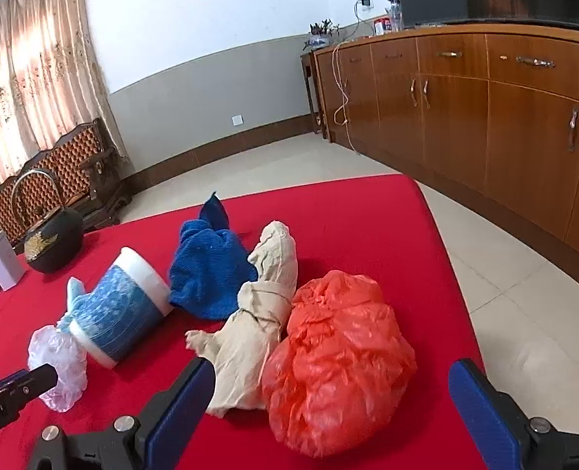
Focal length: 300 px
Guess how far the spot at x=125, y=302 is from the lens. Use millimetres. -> 201 millimetres
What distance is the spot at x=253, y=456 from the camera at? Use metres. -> 0.125 metres
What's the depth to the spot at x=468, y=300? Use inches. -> 27.8 inches
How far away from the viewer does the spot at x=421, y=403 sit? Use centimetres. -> 12.7 centimetres
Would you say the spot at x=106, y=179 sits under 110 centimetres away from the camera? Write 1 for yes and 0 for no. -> 0
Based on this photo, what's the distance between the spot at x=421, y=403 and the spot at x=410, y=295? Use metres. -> 0.084 metres
